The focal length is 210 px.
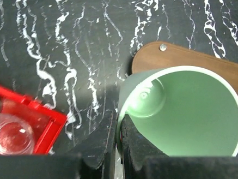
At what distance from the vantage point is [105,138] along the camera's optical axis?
9.4 centimetres

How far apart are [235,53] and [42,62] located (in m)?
0.372

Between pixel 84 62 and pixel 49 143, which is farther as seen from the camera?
pixel 84 62

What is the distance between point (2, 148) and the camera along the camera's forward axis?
0.857ft

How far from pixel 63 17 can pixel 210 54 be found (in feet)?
0.937

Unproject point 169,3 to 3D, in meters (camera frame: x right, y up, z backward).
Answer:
(0.097, 0.166, -0.410)

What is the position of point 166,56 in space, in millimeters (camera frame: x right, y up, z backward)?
(84, 58, -373)

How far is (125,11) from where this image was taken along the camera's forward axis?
395mm

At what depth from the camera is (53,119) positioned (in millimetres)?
322

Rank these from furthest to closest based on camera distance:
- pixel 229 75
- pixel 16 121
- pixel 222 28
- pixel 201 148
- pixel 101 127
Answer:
pixel 222 28 → pixel 229 75 → pixel 16 121 → pixel 201 148 → pixel 101 127

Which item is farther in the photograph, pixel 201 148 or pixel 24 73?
pixel 24 73

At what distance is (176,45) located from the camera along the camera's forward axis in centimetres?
37.6

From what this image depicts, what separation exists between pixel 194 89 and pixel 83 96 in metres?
0.235

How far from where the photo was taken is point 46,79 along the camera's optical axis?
367 mm

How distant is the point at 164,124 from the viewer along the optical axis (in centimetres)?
21.3

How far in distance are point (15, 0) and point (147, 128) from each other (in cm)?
32.0

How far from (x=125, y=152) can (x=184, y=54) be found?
32.9cm

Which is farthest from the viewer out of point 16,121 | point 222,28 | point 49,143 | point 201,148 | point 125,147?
point 222,28

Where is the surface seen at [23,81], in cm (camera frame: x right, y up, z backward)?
(-16.2, 1.3, -36.0)

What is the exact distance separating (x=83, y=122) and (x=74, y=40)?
5.67 inches

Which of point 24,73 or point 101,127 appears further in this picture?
point 24,73

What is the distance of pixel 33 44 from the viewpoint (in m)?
0.367

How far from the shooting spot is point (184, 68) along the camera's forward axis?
13.4 cm
